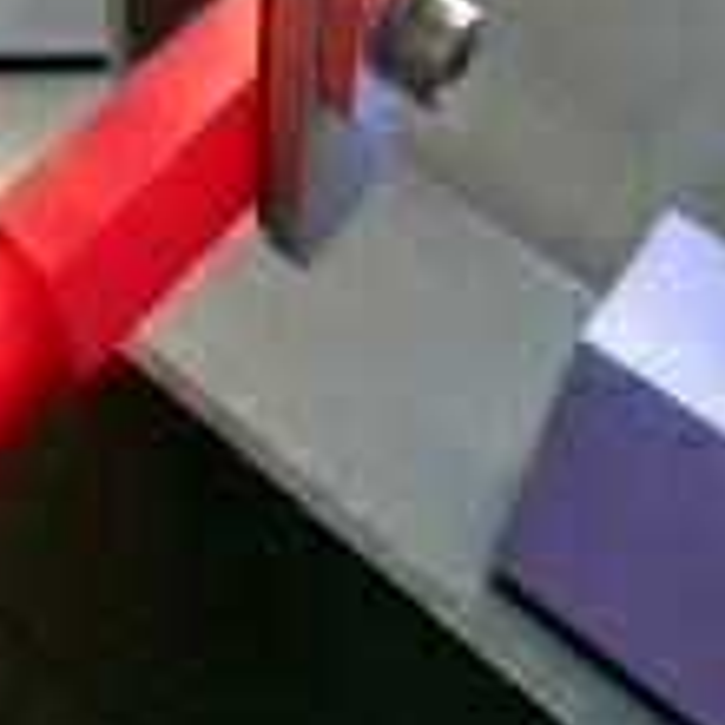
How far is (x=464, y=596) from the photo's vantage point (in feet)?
0.85

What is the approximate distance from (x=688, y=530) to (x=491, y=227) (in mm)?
320

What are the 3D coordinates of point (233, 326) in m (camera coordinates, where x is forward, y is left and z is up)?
(0.313, 0.040, 0.008)

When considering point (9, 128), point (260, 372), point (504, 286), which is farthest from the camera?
point (504, 286)

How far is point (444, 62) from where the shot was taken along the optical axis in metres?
0.12

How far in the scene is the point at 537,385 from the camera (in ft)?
1.31

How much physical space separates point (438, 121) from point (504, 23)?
5.0cm

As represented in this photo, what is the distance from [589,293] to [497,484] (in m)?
0.24

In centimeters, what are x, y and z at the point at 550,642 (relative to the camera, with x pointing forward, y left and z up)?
(26.0, -4.4, -5.1)

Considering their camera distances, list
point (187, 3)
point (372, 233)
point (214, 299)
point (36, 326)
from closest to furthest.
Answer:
point (36, 326) → point (187, 3) → point (214, 299) → point (372, 233)

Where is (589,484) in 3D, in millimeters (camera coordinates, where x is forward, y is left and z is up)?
(255, -52, -21)

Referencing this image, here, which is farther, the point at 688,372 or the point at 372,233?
the point at 372,233

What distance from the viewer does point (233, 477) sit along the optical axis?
5.76 inches

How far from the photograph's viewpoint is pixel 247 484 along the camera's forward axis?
5.73 inches

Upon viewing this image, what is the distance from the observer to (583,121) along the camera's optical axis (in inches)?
21.47

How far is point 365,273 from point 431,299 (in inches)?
1.21

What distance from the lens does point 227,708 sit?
5.96 inches

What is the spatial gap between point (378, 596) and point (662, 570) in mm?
130

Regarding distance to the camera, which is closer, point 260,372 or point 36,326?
point 36,326

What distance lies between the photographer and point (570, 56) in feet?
1.79

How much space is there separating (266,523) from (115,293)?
39 millimetres

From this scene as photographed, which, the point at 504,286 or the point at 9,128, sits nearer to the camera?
the point at 9,128

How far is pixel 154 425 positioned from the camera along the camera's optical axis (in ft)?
0.49
